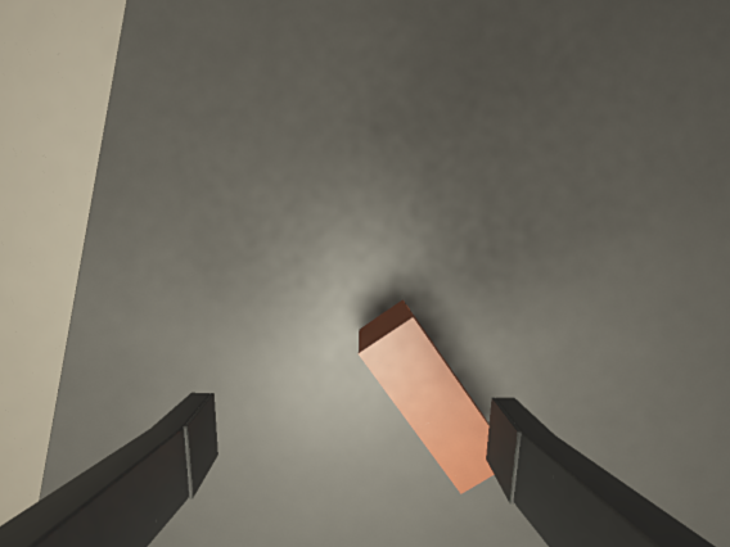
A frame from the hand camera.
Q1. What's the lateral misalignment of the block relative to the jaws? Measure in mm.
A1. 33 mm right.

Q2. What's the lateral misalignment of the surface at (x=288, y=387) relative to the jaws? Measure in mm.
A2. 36 mm left.

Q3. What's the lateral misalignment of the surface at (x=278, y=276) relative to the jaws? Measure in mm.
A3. 40 mm left.

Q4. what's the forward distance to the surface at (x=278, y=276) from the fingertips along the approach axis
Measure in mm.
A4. 89 mm.

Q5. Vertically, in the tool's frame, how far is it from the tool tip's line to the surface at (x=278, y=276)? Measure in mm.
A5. 36 mm up.

